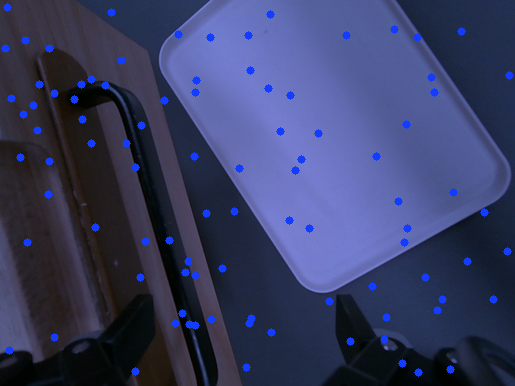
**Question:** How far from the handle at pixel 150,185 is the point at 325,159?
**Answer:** 25.8cm

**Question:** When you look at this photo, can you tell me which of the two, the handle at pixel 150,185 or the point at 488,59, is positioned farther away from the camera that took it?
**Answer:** the point at 488,59

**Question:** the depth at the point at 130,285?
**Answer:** 16.5cm

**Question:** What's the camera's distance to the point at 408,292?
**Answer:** 37.7cm

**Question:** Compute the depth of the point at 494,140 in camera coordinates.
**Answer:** 34.5cm

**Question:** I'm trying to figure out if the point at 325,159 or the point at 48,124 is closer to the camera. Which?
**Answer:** the point at 48,124

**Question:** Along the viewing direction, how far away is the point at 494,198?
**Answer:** 34.8cm

